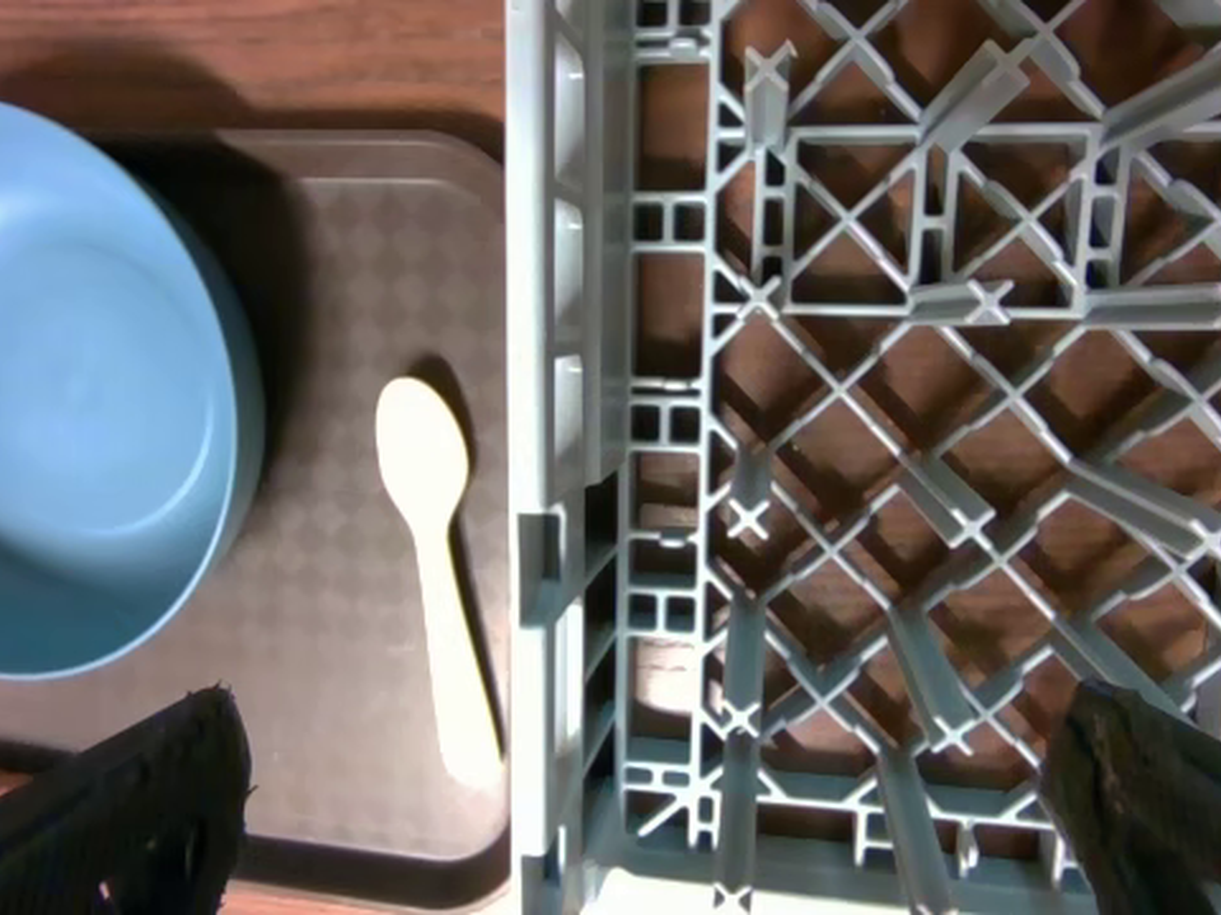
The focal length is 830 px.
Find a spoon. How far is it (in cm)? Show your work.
Location: (420, 435)
Opposite edges: (406, 376), (488, 782)
Size in pixels = √((488 − 406)² + (782 − 376)²) = 414 px
True size ≈ 16.1 cm
Distance = focal length × true size ÷ size in pixels = 830 × 16.1 ÷ 414 = 32.3 cm
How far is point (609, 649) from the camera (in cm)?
30.2
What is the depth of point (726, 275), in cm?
26.8
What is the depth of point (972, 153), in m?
0.257
